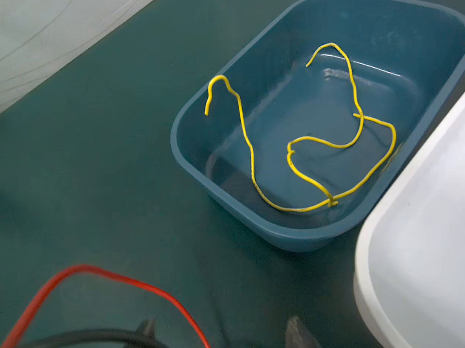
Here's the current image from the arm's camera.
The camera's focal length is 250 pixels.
[request] In the image, should the blue bin at (x=410, y=43) move up or down to reach the white plastic tub at (x=460, y=275)?
[reply] down
[request] which way should the blue bin at (x=410, y=43) move sideways to be horizontally centered in the image? one word please.
[reply] left
[request] Gripper fixed: must the white plastic tub at (x=460, y=275) move left to align with it?
[reply] yes
[request] After a forward step of 10 centimetres, would the gripper's fingertips sit short of the white plastic tub at (x=460, y=275)?
[reply] no
